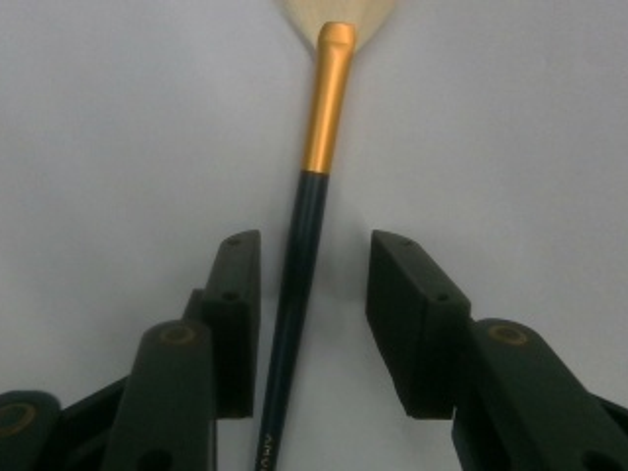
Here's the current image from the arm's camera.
Distance between the spot at pixel <593, 103> and the brush handle located at <299, 256> please
Give it in cm. Just the number. 8.2
How far away does the brush handle located at <299, 256> sit from the point where this was shot? Give it in cm. Just the number. 10.7
Estimate depth: the spot at pixel <212, 252>. Give it in cm. Just the number. 11.1
How far is the spot at pixel <566, 236> away from the spot at pixel <430, 216>? Give it in cm. Just the number. 3.6
